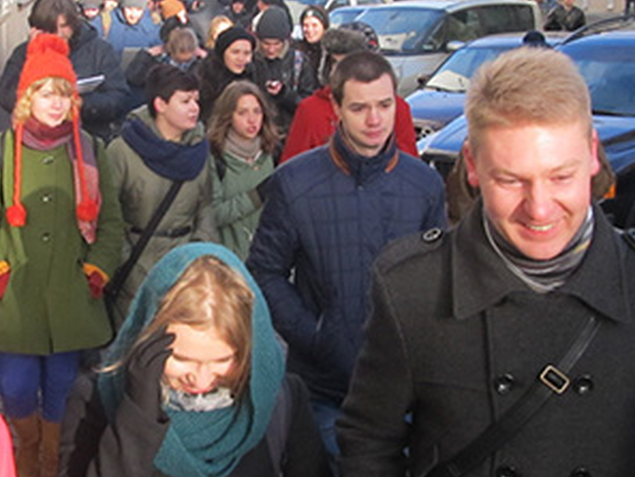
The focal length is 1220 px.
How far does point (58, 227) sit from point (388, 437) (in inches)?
102

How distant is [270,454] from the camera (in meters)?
2.82

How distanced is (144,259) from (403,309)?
105 inches

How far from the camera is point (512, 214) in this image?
238 cm

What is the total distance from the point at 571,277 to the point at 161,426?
882mm

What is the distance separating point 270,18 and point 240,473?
6.09m

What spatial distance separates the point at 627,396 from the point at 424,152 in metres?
6.53

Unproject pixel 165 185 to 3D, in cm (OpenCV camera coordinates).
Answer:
(-63, -22, 503)

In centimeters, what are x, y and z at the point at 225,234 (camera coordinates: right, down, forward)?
(-40, -2, 525)

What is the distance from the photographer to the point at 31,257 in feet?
15.9

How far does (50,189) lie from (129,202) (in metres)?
0.36

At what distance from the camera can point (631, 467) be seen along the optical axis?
247 centimetres

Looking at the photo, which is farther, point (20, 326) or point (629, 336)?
point (20, 326)

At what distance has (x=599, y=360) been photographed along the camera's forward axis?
2.42 metres

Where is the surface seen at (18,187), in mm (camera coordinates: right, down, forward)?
(-1201, -205, 4809)

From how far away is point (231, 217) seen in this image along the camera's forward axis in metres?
5.28

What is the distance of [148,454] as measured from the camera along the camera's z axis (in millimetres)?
2548

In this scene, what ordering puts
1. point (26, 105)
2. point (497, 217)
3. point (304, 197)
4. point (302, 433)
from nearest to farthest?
point (497, 217), point (302, 433), point (304, 197), point (26, 105)

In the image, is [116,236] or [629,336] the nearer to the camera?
[629,336]

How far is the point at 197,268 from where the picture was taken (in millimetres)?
2741

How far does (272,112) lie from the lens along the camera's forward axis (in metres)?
6.20

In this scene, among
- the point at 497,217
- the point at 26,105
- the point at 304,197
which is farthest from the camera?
the point at 26,105

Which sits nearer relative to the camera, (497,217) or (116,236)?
(497,217)
